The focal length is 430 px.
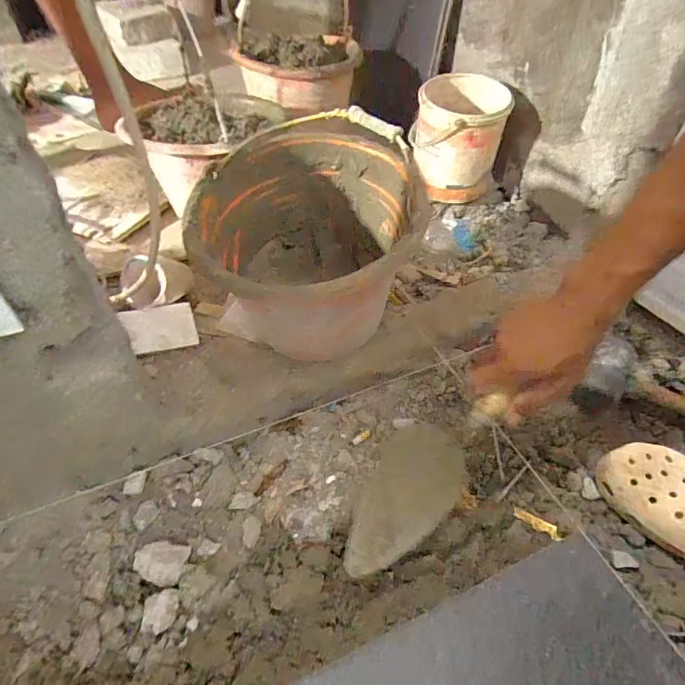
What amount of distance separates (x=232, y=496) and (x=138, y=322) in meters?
0.268

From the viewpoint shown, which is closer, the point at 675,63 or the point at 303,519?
the point at 303,519

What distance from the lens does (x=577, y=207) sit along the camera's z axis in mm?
762

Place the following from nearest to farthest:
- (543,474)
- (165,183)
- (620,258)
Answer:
(620,258) < (543,474) < (165,183)

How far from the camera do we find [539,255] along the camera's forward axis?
2.580 feet

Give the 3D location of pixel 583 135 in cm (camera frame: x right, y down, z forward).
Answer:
(38.4, -33.1, 69.4)

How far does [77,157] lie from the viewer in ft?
3.122

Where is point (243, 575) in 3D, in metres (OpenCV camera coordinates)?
(-0.103, 0.244, 0.454)

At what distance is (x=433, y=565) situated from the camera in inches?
17.85

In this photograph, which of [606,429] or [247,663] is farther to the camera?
[606,429]

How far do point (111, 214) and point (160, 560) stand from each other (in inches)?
23.12

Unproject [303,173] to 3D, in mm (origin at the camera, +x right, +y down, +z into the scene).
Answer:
(-54, -231, 595)

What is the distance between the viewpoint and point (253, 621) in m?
0.421

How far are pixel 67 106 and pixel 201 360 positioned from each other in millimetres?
1093

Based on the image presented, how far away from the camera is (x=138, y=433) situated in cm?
51.4

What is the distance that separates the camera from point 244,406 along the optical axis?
56.0 centimetres

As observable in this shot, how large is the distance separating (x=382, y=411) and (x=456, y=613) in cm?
27.0

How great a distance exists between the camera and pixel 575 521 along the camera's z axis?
1.671ft

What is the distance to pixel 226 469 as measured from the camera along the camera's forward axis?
545 millimetres

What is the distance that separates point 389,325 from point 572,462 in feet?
0.983

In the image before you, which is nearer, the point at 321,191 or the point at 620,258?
the point at 620,258

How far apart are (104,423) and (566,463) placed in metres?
0.562

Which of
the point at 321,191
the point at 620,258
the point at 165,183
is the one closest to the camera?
the point at 620,258
